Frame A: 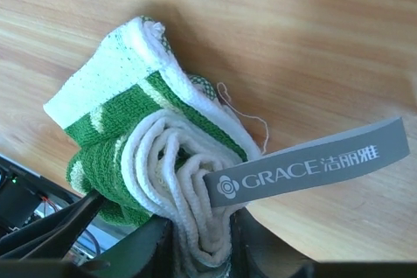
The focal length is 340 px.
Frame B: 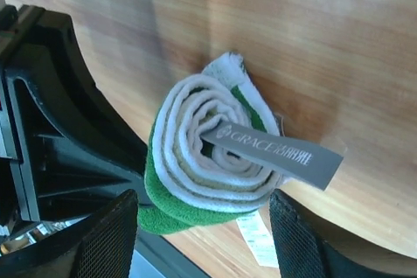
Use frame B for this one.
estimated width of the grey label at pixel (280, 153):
1.3 centimeters.
